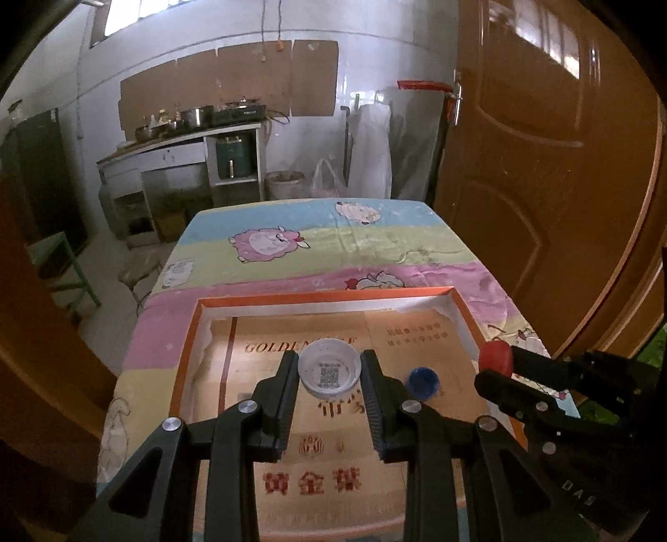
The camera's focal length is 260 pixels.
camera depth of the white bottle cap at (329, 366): 120 millimeters.
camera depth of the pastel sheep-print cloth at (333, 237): 419 millimeters.
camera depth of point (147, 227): 1521 millimeters.
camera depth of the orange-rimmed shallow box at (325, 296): 274 millimeters.
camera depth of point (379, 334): 269 millimeters.
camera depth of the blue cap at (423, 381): 211 millimeters.
